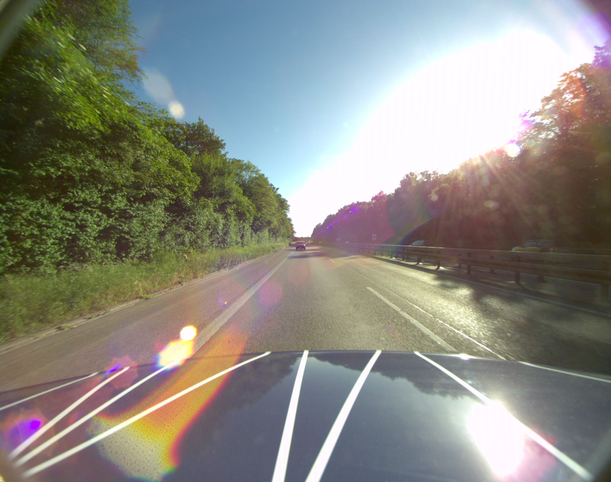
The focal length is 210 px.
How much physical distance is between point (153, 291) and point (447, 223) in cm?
3753

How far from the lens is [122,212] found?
31.1 ft

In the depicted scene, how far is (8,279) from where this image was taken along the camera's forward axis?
5952 millimetres

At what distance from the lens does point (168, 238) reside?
12345 mm

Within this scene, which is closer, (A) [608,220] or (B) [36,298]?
(B) [36,298]

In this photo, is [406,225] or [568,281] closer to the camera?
[568,281]

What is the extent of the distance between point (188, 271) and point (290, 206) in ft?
199

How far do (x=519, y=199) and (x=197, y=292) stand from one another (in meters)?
32.6

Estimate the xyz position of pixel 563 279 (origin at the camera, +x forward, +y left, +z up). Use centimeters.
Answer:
(537, -642, -91)

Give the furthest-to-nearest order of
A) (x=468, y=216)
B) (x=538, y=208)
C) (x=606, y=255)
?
(x=468, y=216) → (x=538, y=208) → (x=606, y=255)

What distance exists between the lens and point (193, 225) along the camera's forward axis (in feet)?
48.7

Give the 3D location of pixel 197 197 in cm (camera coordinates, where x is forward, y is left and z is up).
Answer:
(1614, 818, 347)

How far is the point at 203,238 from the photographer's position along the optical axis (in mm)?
16065

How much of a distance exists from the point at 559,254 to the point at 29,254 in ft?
78.1

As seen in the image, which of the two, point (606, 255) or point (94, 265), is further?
point (606, 255)

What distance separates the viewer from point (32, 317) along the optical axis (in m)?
4.04

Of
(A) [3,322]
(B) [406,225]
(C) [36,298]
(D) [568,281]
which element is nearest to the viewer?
(A) [3,322]

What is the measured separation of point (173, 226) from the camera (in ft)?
41.0

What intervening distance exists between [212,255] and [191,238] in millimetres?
3577

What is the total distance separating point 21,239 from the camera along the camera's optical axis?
243 inches

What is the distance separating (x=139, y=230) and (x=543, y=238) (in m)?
35.1

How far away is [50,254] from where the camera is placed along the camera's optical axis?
22.1ft

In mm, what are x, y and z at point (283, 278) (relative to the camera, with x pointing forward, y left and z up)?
(9743, 1035, -1593)
